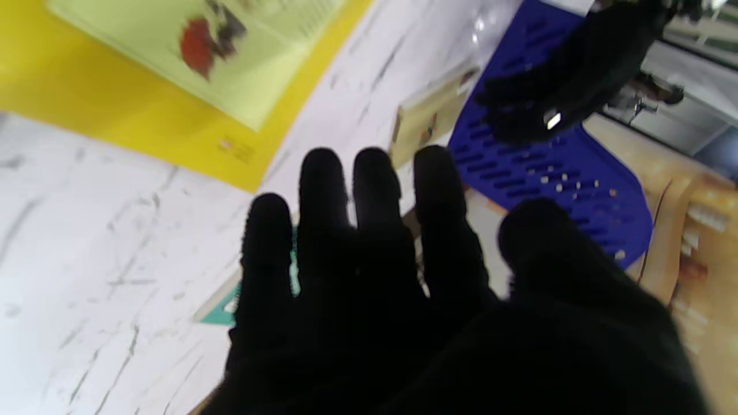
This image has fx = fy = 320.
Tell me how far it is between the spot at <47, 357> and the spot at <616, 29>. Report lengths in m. I'd say 0.509 metres.
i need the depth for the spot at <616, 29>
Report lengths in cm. Somewhere near 29.4 centimetres.
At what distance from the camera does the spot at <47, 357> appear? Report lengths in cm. 17.8 centimetres from the camera.
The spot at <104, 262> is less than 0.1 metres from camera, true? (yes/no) No
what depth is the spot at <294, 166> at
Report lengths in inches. Estimated at 10.3 inches.
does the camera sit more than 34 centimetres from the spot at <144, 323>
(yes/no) No
